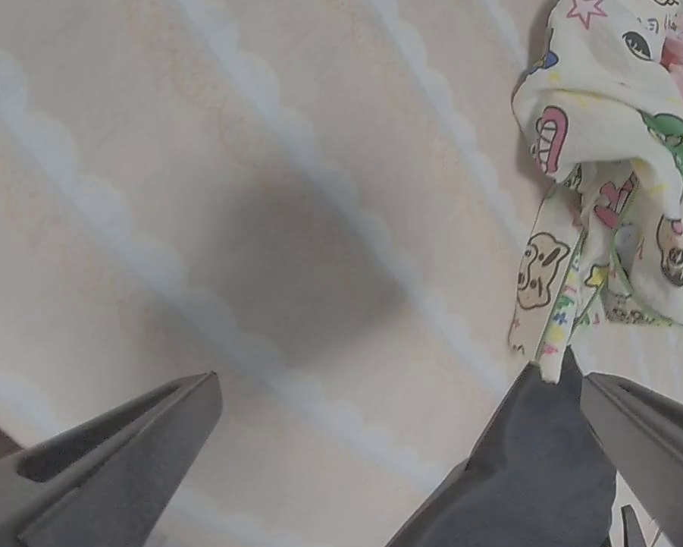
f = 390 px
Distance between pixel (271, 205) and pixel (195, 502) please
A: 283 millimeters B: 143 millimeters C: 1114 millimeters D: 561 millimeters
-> B
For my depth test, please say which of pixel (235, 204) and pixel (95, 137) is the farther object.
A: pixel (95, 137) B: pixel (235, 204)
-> B
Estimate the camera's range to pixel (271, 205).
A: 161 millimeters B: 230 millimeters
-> A
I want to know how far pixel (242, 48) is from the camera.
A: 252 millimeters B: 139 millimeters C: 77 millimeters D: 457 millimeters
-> B
